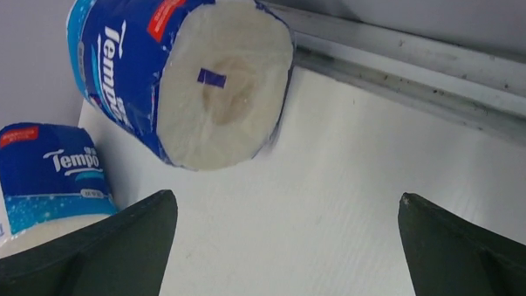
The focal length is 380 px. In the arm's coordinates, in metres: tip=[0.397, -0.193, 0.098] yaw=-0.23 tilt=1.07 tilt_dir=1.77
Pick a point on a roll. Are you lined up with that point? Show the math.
Roll: at (182, 51)
Spot straight below the gripper: (381, 190)
Error right in the image ≈ -0.064 m
Error up in the image ≈ 0.070 m
Image right, in the arm's axes = (cos(yaw), sin(yaw)) = (cos(-0.23), sin(-0.23)) = (0.974, -0.228)
Image up, in the arm's axes = (-sin(yaw), cos(yaw)) = (0.228, 0.974)
Move = error right × image right + error up × image up = -0.064 × (0.974, -0.228) + 0.070 × (0.228, 0.974) = (-0.046, 0.083) m
New position = tip + move = (0.397, -0.193) + (-0.046, 0.083) = (0.351, -0.110) m
Distance to move = √((-0.046)² + 0.083²) = 0.095 m
Lined up (within 0.02 m)? 0.095 ≥ 0.02, so no
